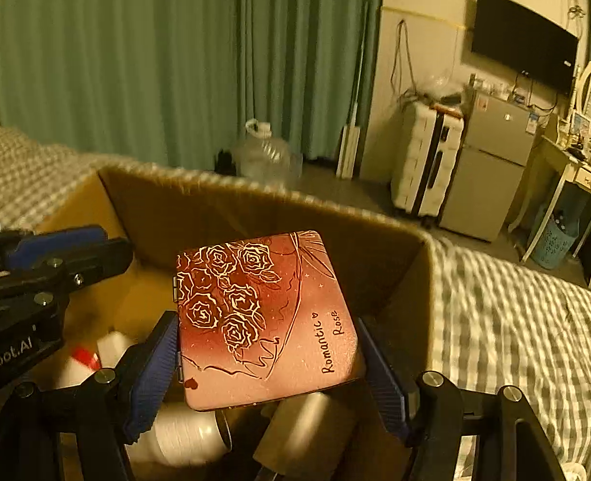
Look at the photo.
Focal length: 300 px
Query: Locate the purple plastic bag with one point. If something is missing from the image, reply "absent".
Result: absent
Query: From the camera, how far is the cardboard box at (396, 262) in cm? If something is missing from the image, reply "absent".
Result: 15.6 centimetres
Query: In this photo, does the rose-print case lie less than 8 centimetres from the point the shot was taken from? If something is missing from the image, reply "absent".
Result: nope
